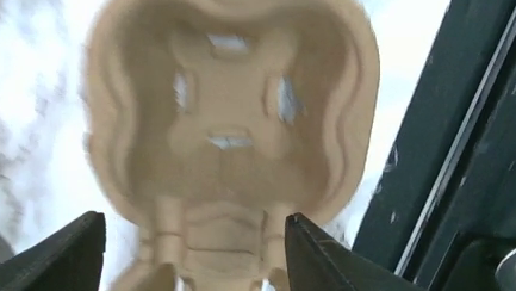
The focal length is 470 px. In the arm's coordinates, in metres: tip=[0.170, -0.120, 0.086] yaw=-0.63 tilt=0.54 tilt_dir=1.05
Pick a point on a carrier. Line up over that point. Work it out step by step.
Carrier: at (229, 198)
Spot straight below the gripper: (209, 162)
Offset right in the image ≈ 0.009 m
Offset up in the image ≈ -0.008 m
Image right, in the arm's axes = (cos(yaw), sin(yaw)) = (cos(-0.63), sin(-0.63)) = (0.808, -0.589)
Image up, in the arm's axes = (-sin(yaw), cos(yaw)) = (0.589, 0.808)
Move = offset right × image right + offset up × image up = 0.009 × (0.808, -0.589) + (-0.008) × (0.589, 0.808) = (0.003, -0.012) m
New position = tip + move = (0.170, -0.120) + (0.003, -0.012) = (0.173, -0.132) m
Length of the move = √(0.003² + (-0.012)²) = 0.012 m
Lined up before the move (within 0.02 m)? 0.012 < 0.02, so yes
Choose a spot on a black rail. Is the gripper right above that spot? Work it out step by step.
Black rail: at (497, 103)
Spot straight below the gripper: (209, 162)
Offset right in the image ≈ 0.129 m
Offset up in the image ≈ 0.025 m
Image right, in the arm's axes = (cos(yaw), sin(yaw)) = (cos(-0.63), sin(-0.63)) = (0.808, -0.589)
Image up, in the arm's axes = (-sin(yaw), cos(yaw)) = (0.589, 0.808)
Move = offset right × image right + offset up × image up = 0.129 × (0.808, -0.589) + 0.025 × (0.589, 0.808) = (0.119, -0.056) m
New position = tip + move = (0.170, -0.120) + (0.119, -0.056) = (0.289, -0.176) m
Length of the move = √(0.119² + (-0.056)²) = 0.132 m
Lined up (within 0.02 m)? 0.132 ≥ 0.02, so no
